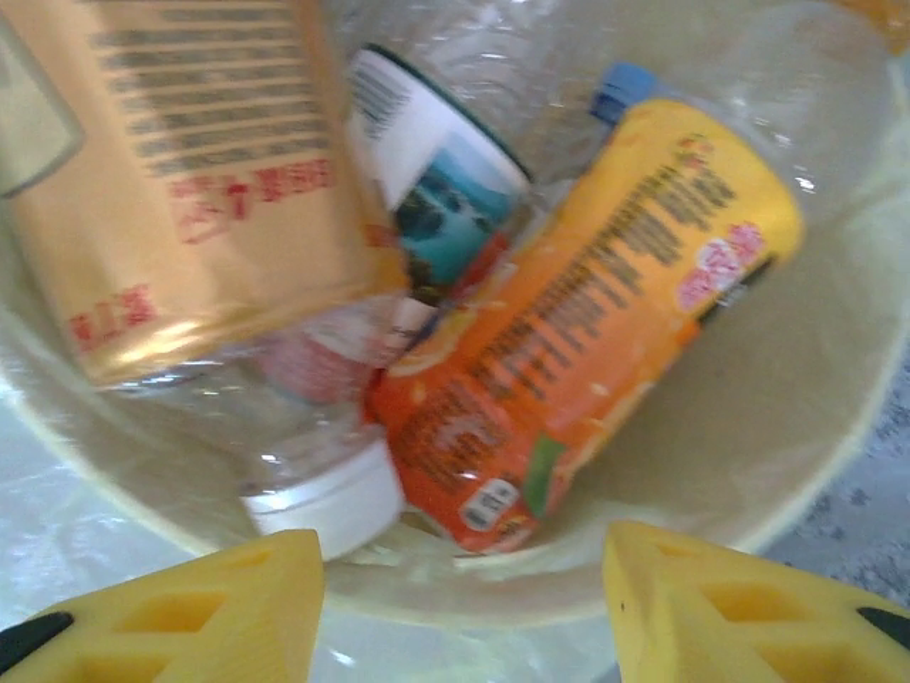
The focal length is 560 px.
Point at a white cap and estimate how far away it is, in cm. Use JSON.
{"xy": [349, 504], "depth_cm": 11.0}
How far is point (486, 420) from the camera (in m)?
0.140
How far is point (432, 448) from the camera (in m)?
0.141
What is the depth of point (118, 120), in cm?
8.3
